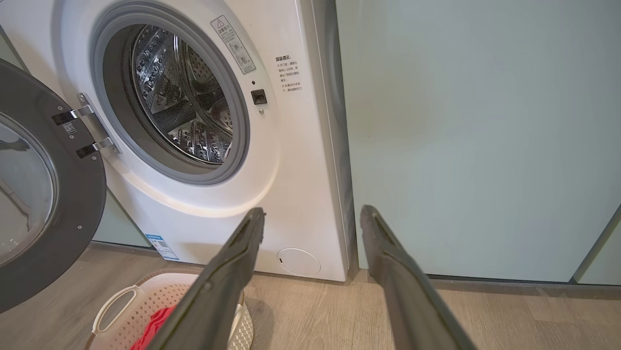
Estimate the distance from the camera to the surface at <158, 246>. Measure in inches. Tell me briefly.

I'd estimate 28.7 inches.

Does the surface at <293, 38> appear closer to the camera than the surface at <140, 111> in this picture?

yes

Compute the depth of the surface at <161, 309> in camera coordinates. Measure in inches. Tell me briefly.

Somewhere near 22.6 inches.

